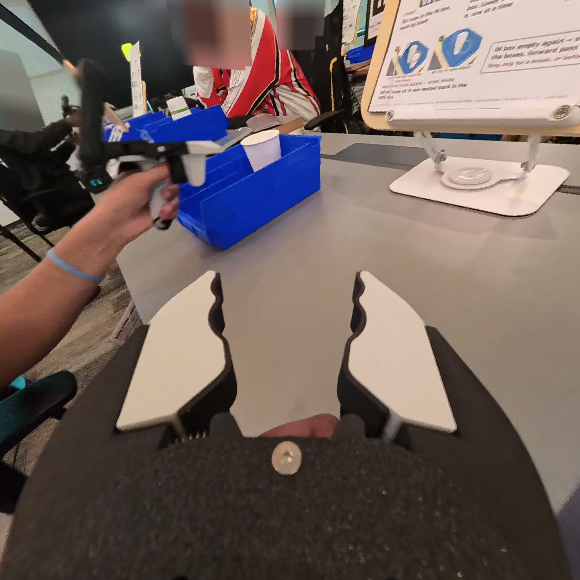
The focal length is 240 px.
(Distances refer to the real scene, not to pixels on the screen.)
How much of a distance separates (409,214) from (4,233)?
215.1 centimetres

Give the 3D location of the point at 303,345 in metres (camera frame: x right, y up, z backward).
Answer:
(0.015, -0.063, -0.277)

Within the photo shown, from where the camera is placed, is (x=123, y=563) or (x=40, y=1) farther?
(x=40, y=1)

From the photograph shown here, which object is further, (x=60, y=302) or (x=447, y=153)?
(x=447, y=153)

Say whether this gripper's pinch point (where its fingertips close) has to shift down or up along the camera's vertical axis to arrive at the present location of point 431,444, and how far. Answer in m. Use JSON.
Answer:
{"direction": "down", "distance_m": 0.045}

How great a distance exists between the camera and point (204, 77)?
1.171m

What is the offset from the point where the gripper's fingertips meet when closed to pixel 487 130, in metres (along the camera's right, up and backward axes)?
(0.242, 0.186, -0.154)

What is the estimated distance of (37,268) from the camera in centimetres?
33.4

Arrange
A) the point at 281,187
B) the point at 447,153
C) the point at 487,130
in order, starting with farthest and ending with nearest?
1. the point at 447,153
2. the point at 281,187
3. the point at 487,130

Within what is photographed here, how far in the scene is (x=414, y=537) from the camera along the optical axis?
0.131ft

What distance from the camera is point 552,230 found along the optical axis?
311 mm

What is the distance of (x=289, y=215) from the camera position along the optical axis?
49.7cm

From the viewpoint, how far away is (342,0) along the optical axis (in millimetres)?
1134

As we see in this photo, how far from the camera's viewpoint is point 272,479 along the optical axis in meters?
0.046

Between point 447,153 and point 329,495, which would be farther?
point 447,153

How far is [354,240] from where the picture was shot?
39.0 cm

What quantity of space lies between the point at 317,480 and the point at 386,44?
0.536 meters

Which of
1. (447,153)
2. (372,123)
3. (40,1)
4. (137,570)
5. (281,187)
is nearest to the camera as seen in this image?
(137,570)

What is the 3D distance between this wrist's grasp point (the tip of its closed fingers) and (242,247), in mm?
328

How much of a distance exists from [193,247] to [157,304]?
150mm

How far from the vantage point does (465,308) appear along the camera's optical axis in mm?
263

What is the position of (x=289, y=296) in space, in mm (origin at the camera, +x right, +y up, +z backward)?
(-1, -9, -335)

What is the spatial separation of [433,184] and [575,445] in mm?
416

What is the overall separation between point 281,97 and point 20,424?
1.460 metres

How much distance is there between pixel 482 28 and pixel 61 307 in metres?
0.645

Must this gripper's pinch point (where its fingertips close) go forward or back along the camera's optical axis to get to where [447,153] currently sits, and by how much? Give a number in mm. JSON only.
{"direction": "forward", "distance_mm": 384}

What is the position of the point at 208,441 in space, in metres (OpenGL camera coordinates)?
(-0.017, -0.032, -0.052)
